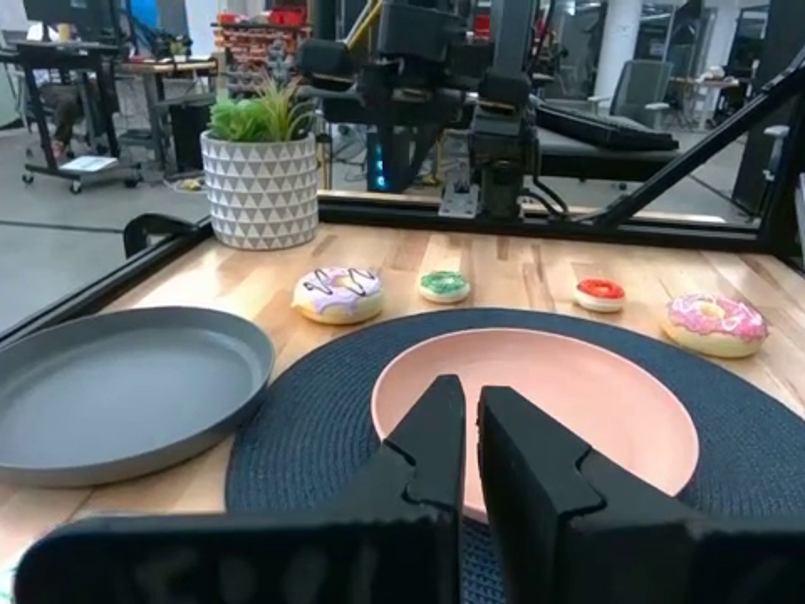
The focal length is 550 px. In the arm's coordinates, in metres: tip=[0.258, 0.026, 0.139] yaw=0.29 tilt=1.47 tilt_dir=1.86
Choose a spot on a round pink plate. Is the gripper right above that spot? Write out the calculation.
Round pink plate: pixel (587, 386)
Where the gripper would land: below the image
Error right in the image ~ 0.111 m
Error up in the image ~ 0.243 m
Image right, in the arm's axes = (cos(yaw), sin(yaw)) = (cos(0.29), sin(0.29)) = (0.958, 0.286)
Image up, in the arm's axes = (-sin(yaw), cos(yaw)) = (-0.286, 0.958)
Move = error right * image right + error up * image up = 0.111 * (0.958, 0.286) + 0.243 * (-0.286, 0.958) = (0.037, 0.265) m
New position = tip + move = (0.258, 0.026) + (0.037, 0.265) = (0.295, 0.291) m
Distance to move = sqrt(0.037**2 + 0.265**2) = 0.268 m
Lined up (within 0.02 m)? 0.268 >= 0.02, so no
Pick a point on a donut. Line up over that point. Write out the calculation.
Donut: pixel (715, 326)
Where the gripper would land: below the image
Error right in the image ~ 0.248 m
Error up in the image ~ 0.336 m
Image right, in the arm's axes = (cos(yaw), sin(yaw)) = (cos(0.29), sin(0.29)) = (0.958, 0.286)
Image up, in the arm's axes = (-sin(yaw), cos(yaw)) = (-0.286, 0.958)
Move = error right * image right + error up * image up = 0.248 * (0.958, 0.286) + 0.336 * (-0.286, 0.958) = (0.141, 0.393) m
New position = tip + move = (0.258, 0.026) + (0.141, 0.393) = (0.399, 0.419) m
Distance to move = sqrt(0.141**2 + 0.393**2) = 0.418 m
Already lined up (within 0.02 m)? 0.418 >= 0.02, so no
